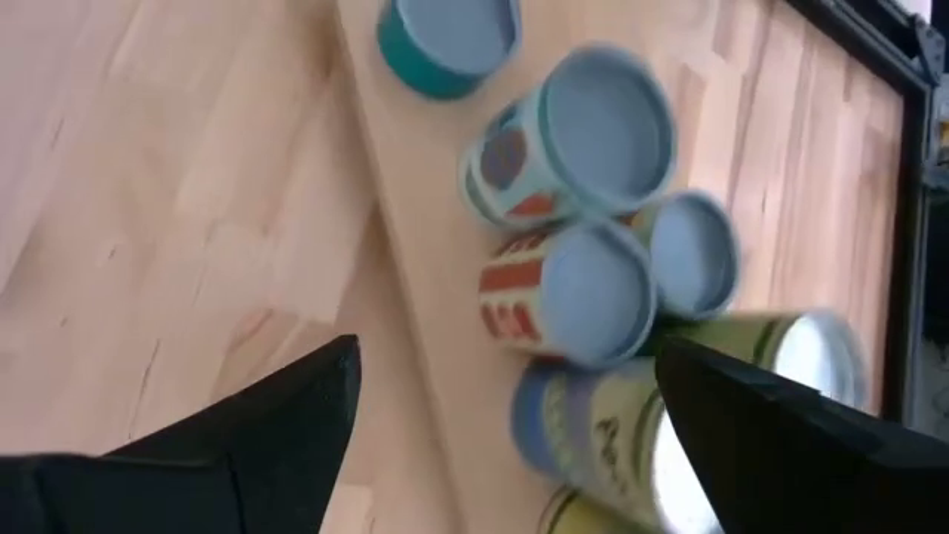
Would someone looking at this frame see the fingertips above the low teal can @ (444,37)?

No.

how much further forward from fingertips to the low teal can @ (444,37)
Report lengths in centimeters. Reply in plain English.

It's 15.2 cm.

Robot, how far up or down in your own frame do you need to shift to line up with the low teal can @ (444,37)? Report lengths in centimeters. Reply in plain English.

Jog 7.9 cm up.

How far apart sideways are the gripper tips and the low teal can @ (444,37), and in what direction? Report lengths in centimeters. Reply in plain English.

I'd say 2.4 cm to the left.

